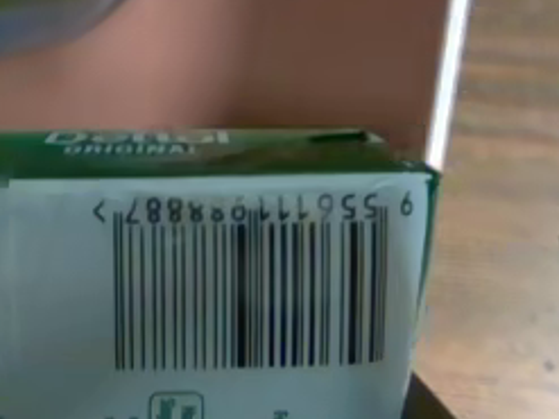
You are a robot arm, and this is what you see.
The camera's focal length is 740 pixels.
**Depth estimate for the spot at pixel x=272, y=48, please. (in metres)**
Around 0.214m.

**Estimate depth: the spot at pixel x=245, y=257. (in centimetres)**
Around 6.4cm.

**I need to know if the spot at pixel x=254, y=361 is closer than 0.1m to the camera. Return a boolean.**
True

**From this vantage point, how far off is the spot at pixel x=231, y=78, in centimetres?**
Roughly 21.9cm.

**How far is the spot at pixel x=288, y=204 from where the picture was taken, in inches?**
2.5in, roughly.

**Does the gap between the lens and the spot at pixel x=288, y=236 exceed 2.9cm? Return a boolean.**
True

